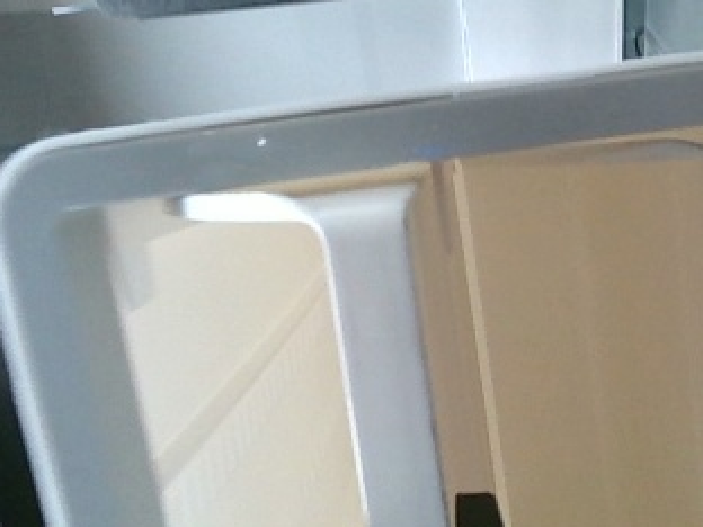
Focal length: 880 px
(1) So how far away from us is pixel (686, 122) in this picture?
(A) 23.1 centimetres
(B) 14.9 centimetres
Solution: B
(2) What's the depth of pixel (512, 388) in this frame?
(A) 20.6 centimetres
(B) 38.5 centimetres
(C) 134.5 centimetres
(D) 72.0 centimetres
Solution: A
(3) What distance is pixel (136, 334) from the camera at?
(A) 28.5 centimetres
(B) 18.6 centimetres
Solution: B
(4) what's the real distance pixel (136, 334) to pixel (154, 370)
Solution: 1.1 centimetres
(5) I want to know how far pixel (188, 235) is from the camera.
(A) 11.2 centimetres
(B) 20.7 centimetres
Solution: B
